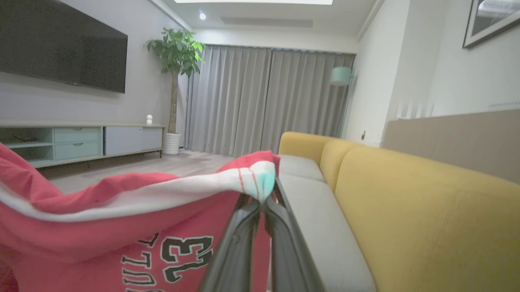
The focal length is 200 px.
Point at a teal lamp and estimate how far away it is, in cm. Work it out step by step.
Pixel: (340, 75)
Edge pixels: (330, 76), (351, 76)
Size in pixels = 351 - 330 = 21 px
Actual size ~ 27.4 cm
Depth = focal length * actual size / size in pixels = 200 * 27.4 / 21 = 261.0 cm
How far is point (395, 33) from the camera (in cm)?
160.6
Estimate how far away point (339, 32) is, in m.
3.067
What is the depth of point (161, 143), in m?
2.889
